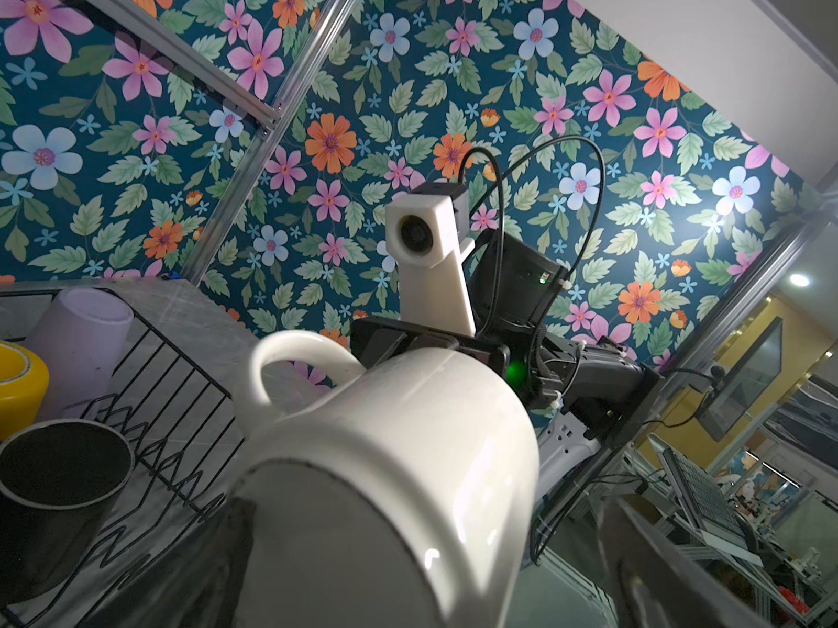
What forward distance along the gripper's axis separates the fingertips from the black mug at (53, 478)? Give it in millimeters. 120 millimeters.
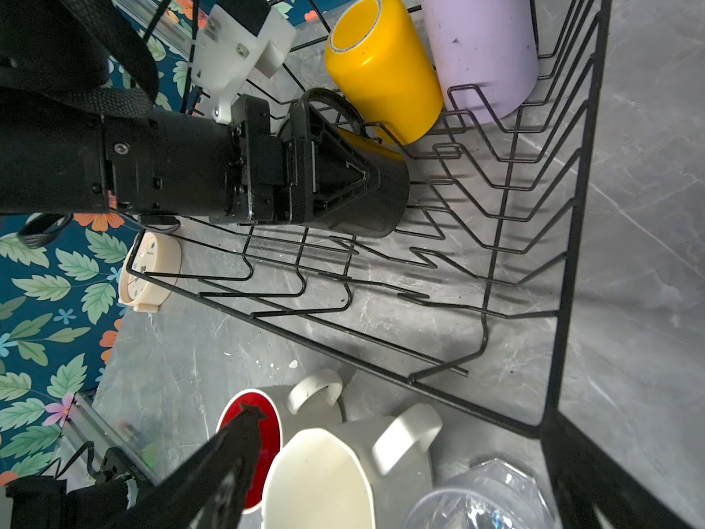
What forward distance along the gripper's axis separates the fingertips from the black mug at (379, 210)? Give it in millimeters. 156 millimeters.
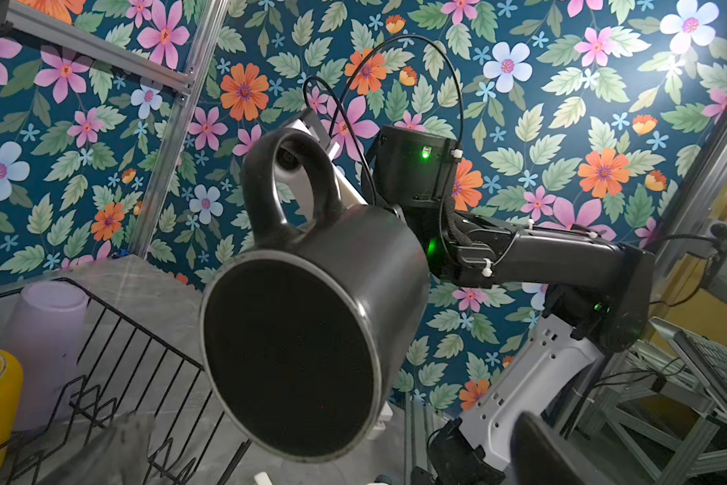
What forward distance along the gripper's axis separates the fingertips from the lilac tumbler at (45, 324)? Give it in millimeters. 238 millimeters.
